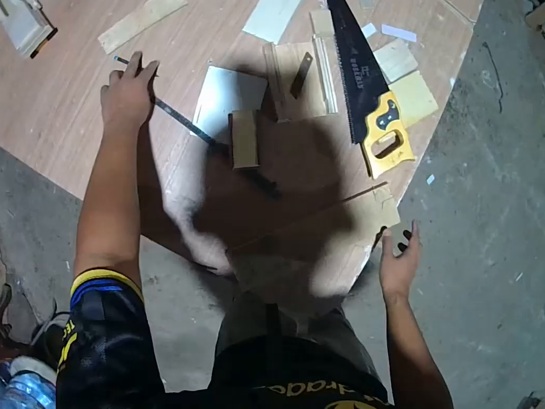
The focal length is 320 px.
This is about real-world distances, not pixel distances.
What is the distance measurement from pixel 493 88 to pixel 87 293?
200.5cm

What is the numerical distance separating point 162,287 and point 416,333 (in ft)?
3.863

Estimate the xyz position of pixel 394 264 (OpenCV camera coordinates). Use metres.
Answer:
(0.221, 0.108, 0.550)

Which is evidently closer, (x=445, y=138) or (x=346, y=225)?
(x=346, y=225)

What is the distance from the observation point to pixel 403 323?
0.471 metres

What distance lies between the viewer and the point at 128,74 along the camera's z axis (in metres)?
0.475

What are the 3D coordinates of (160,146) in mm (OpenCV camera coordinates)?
(-208, -108, 570)

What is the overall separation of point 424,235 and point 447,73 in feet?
3.645

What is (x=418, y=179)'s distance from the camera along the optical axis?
1476mm

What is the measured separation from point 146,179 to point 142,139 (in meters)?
0.076

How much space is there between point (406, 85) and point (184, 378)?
1.554 m

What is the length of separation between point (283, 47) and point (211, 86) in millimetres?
155

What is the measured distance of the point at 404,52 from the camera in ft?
1.904

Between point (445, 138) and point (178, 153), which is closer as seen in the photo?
point (178, 153)

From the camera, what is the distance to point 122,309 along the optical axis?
0.861 ft

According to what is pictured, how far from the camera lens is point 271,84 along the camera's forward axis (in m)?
0.563

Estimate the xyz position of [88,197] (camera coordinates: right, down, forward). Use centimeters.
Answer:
(-21.9, -0.9, 34.2)

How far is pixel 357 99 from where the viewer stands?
575mm

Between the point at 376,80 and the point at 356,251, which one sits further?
the point at 356,251

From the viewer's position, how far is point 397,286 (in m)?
0.527

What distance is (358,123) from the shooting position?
580mm
